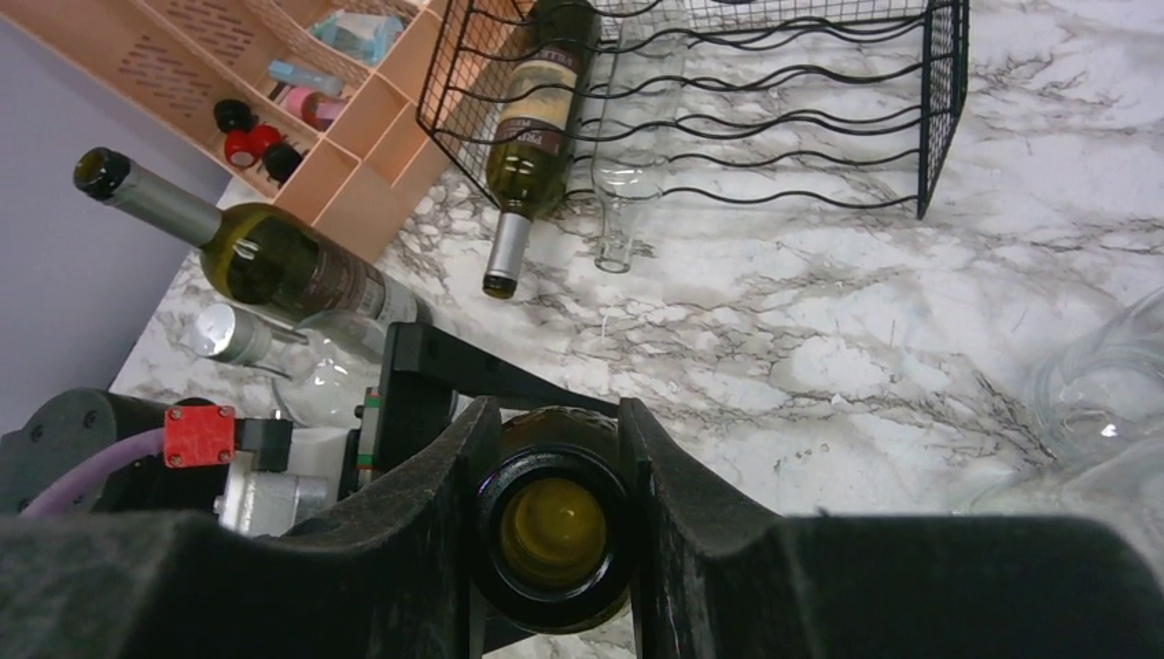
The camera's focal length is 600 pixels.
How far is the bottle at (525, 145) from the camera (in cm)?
51.0
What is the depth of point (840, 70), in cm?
51.8
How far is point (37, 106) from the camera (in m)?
0.58
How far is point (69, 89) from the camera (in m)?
0.60
